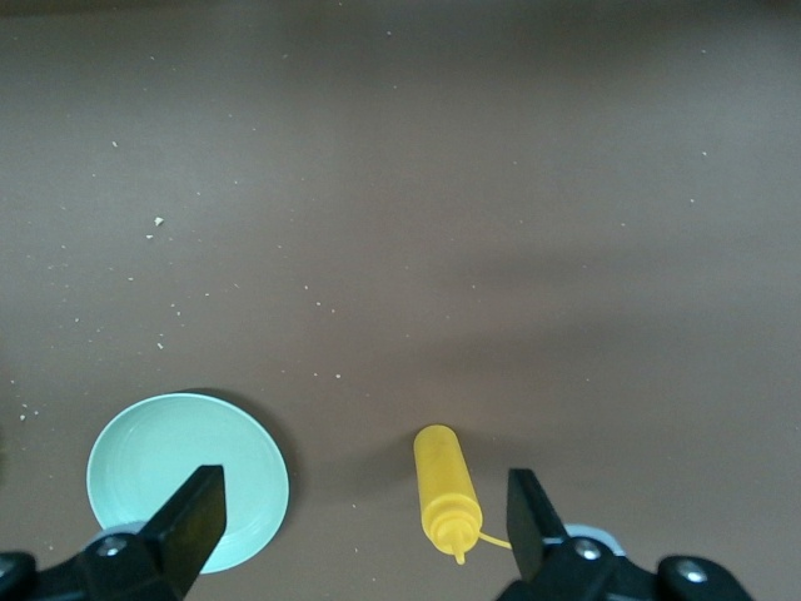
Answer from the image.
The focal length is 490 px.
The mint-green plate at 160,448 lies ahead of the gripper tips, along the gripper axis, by thirty-two centimetres.
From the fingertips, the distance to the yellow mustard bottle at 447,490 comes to twenty-five centimetres.
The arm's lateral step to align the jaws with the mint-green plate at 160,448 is twenty-four centimetres to the left.
